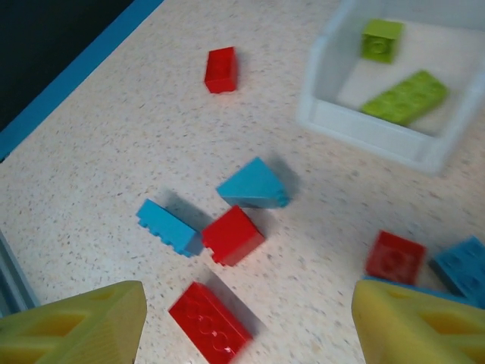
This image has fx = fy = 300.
Q: What horizontal-and-vertical displacement aligns the gripper with the red cube near 221,71 in mm? No need to be exact.
A: 27 to the left, 40 up
Q: In the tool frame, what's the up-or-down component of the offset to the red lego near 220,337 from the tool axis in mm? No need to be exact.
A: 127 down
Q: Give the lateral move that would center the gripper on the blue lego near 253,187. Report lengths in mm. No need to be exact.
A: 6 to the right
